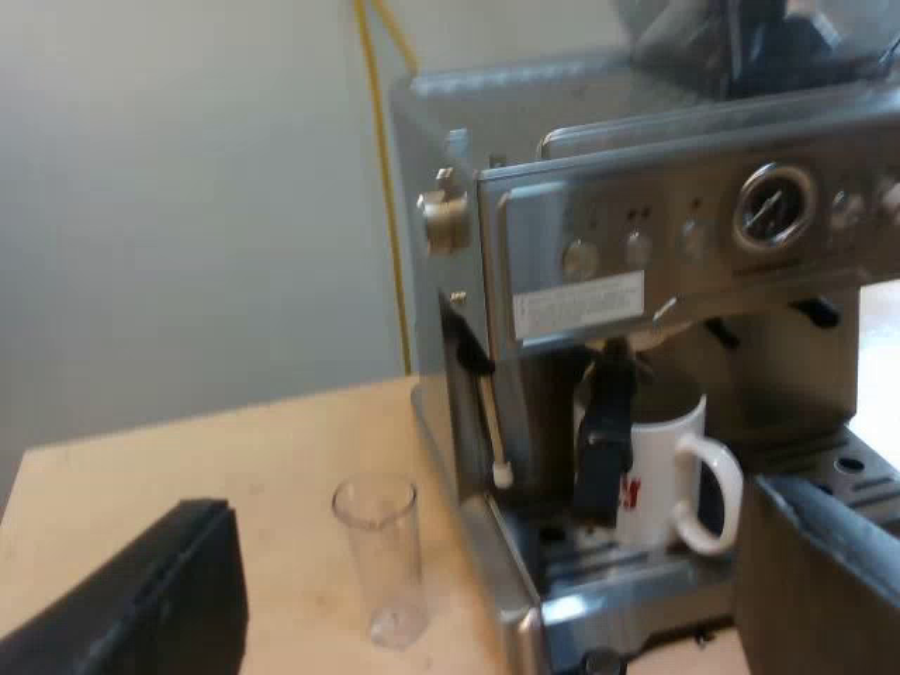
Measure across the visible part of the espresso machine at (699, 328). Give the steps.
Real span ≈ 32.0 cm
Opposite edges: (418, 349), (859, 317)
Span in pixels = √((859 - 418)² + (349 - 317)²) = 442 px
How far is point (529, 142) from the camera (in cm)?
42.2
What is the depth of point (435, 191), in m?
0.47
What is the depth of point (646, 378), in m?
0.53
